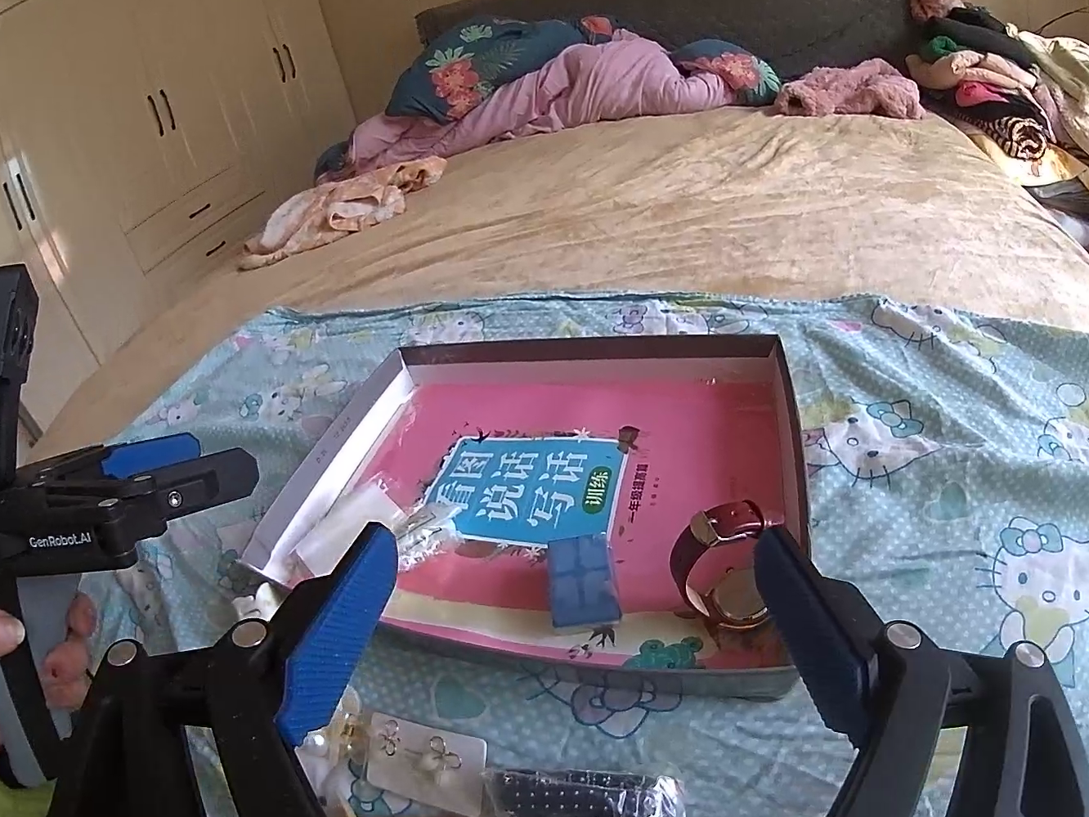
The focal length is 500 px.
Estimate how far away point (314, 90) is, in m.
2.121
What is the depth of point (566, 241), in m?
0.603
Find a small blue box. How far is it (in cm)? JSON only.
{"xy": [581, 577], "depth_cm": 21.8}
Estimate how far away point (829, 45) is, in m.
1.292
